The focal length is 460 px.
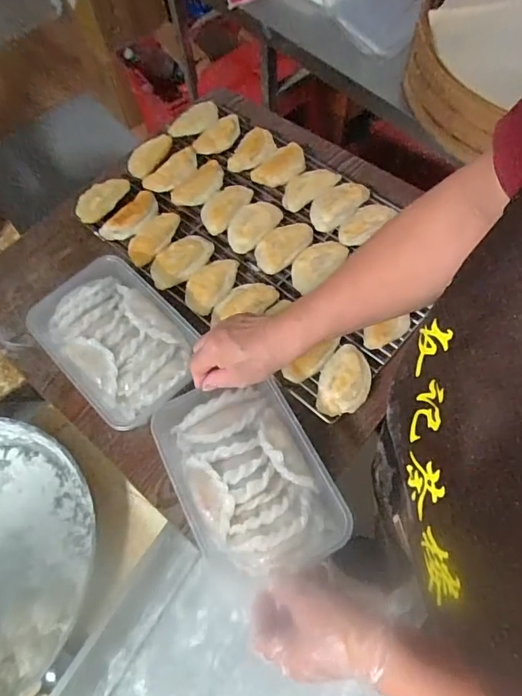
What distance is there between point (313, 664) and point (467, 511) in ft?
0.700

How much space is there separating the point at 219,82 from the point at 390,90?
0.644 metres

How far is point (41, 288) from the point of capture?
2.294 feet

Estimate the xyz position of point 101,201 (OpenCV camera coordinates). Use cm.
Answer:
(-24.2, -22.2, 69.9)

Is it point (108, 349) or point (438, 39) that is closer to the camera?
point (108, 349)

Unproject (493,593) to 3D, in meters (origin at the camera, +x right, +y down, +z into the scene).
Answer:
(0.110, 0.116, 0.218)

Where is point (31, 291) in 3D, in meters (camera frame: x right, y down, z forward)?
(-0.345, -0.085, 0.692)

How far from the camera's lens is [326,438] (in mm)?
573

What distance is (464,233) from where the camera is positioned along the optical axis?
36.9 cm

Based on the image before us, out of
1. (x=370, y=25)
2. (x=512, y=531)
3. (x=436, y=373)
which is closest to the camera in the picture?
(x=512, y=531)

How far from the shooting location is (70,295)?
1.964 ft

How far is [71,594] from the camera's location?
0.617 meters

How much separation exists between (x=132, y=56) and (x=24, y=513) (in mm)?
1557

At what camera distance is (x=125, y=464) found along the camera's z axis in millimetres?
575

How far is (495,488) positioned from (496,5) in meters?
0.864

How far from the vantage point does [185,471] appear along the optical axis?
0.498 metres

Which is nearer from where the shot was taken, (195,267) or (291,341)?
(291,341)

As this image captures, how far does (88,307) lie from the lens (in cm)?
58.8

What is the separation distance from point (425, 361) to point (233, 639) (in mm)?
497

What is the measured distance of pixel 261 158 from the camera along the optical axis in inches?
28.73

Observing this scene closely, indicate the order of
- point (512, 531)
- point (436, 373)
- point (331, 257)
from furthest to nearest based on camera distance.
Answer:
1. point (331, 257)
2. point (436, 373)
3. point (512, 531)

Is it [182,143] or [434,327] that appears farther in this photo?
[182,143]

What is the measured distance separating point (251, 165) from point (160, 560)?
1.944ft
